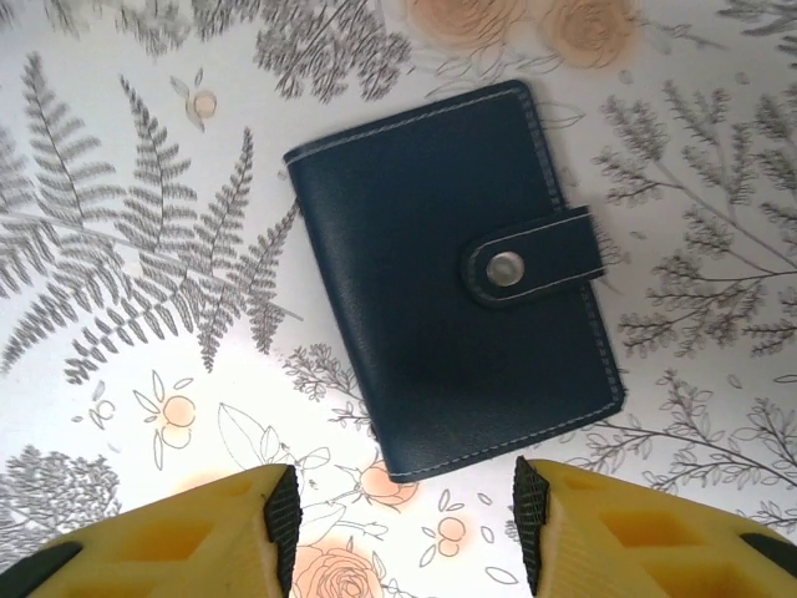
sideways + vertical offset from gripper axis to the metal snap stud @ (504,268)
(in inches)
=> The in-plane displacement from the gripper axis to the metal snap stud @ (504,268) amounts to 1.1 in right and 0.8 in up.
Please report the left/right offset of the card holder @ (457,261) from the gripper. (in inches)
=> Roughly 0.6 in right for the card holder @ (457,261).
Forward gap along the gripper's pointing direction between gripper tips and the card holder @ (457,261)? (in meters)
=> 0.065 m along the approach axis.
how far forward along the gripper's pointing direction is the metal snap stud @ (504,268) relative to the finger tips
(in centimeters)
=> 6.1 cm from the fingertips.
